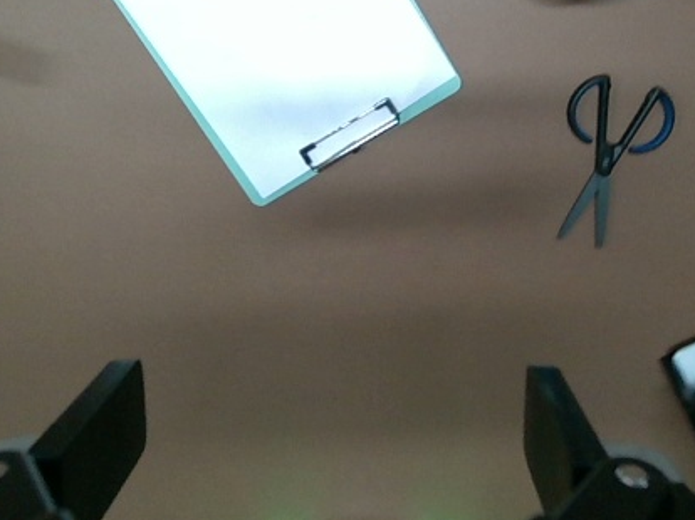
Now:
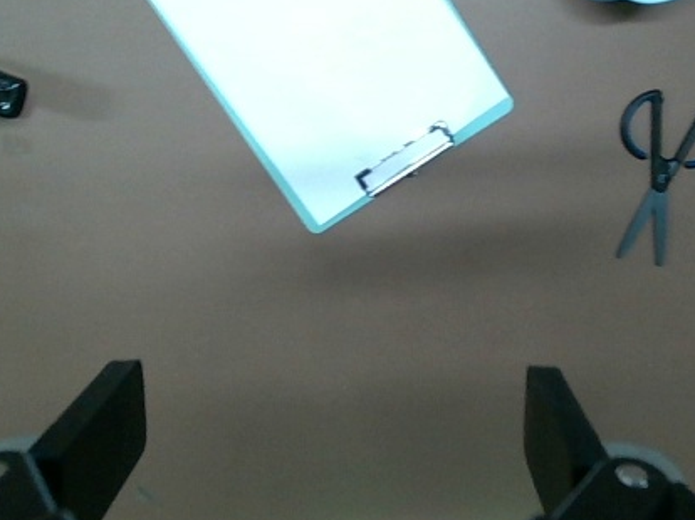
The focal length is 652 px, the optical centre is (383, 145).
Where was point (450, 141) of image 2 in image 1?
[396, 119]
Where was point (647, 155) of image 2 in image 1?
[592, 139]
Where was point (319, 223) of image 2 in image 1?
[264, 196]
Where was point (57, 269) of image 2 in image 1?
out of view
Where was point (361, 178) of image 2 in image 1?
[306, 153]
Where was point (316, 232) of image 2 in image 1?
[260, 205]
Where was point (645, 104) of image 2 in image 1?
[593, 89]
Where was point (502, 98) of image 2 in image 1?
[450, 77]
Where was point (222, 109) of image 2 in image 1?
[165, 78]
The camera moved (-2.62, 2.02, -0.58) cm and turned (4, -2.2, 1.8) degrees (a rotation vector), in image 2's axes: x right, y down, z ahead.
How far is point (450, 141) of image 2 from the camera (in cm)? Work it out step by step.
Same point in image 1: (396, 119)
Lens distortion: small
Without the rotation = (396, 119) rotated by (-4, 2.2, -1.8) degrees = (421, 164)
Shift in x = 421 - 450 = -29 px
Pixels from centre = 421 - 383 = 38 px
Depth = (focal length * move right - pixels from centre * move ahead) / shift = (652 * (-2.62) - 38 * (-0.58)) / (-29) = (-1708.24 - (-22.04)) / (-29) = -1686.2 / (-29) = 58.1 cm
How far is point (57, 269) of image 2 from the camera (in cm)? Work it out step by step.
Same point in image 1: out of view, so can't triangulate
Estimated depth ≈ 62.1 cm
